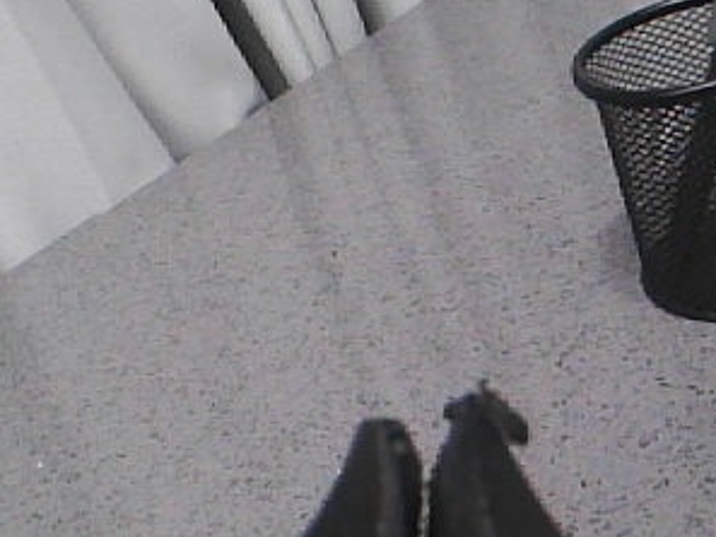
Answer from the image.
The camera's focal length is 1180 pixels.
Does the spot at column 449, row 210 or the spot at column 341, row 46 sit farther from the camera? Of the spot at column 449, row 210 and the spot at column 341, row 46, the one sitting further away is the spot at column 341, row 46.
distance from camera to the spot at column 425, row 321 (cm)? Measured from the camera, the spot at column 425, row 321 is 49.8 cm away.
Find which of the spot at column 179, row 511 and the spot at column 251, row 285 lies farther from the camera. Of the spot at column 179, row 511 and the spot at column 251, row 285, the camera is farther from the spot at column 251, row 285.
